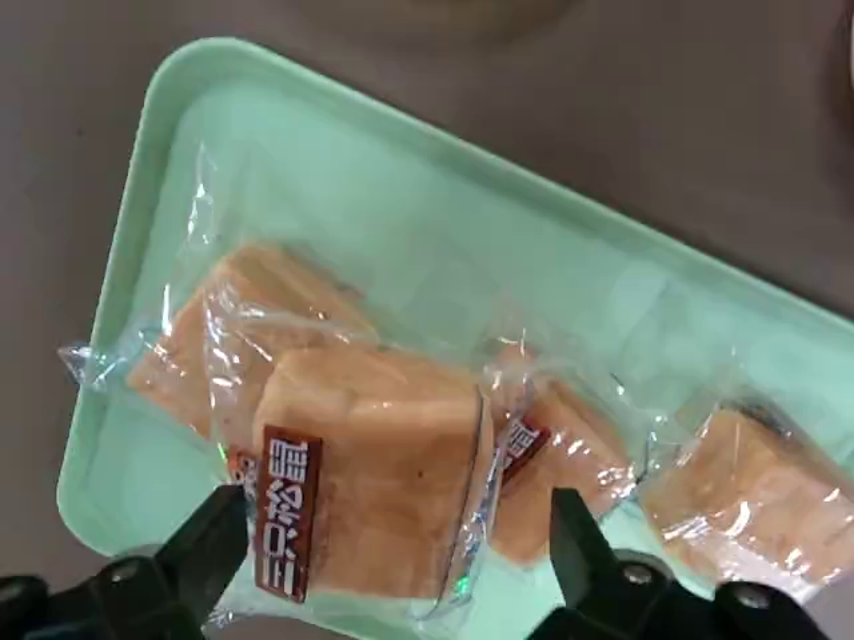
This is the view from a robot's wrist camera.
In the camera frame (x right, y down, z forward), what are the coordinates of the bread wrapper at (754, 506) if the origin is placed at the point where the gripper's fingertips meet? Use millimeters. (147, 25, 62)
